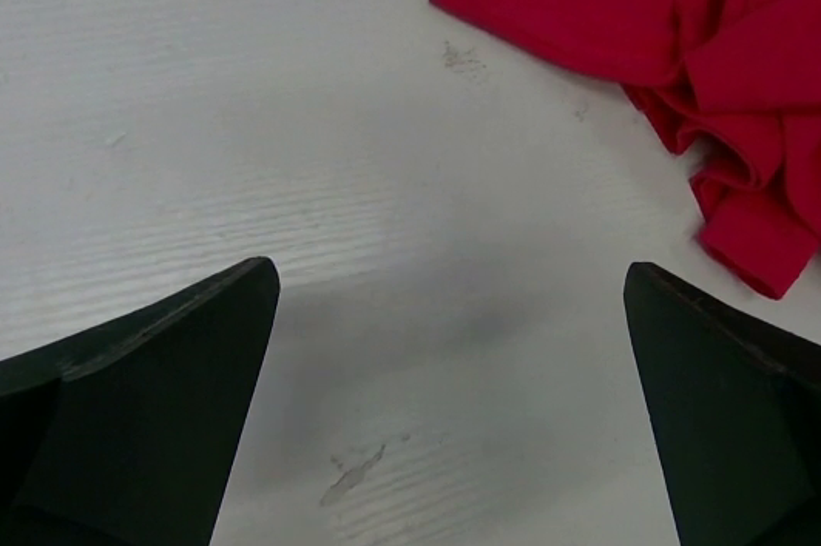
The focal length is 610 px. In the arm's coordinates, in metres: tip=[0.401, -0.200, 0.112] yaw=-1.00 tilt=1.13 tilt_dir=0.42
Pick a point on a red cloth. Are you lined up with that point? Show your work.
Red cloth: at (778, 13)
Where the gripper would land if lowered vertically: (389, 296)
Offset right in the image ≈ 0.141 m
Offset up in the image ≈ 0.111 m
Image right, in the arm's axes = (cos(yaw), sin(yaw)) = (cos(-1.00), sin(-1.00)) = (0.540, -0.841)
Image up, in the arm's axes = (-sin(yaw), cos(yaw)) = (0.841, 0.540)
Move = offset right * image right + offset up * image up = 0.141 * (0.540, -0.841) + 0.111 * (0.841, 0.540) = (0.169, -0.059) m
Goal = tip + move = (0.401, -0.200) + (0.169, -0.059) = (0.570, -0.259) m
Distance to move = sqrt(0.169^2 + (-0.059)^2) = 0.179 m
Lined up (within 0.02 m)? 0.179 >= 0.02, so no
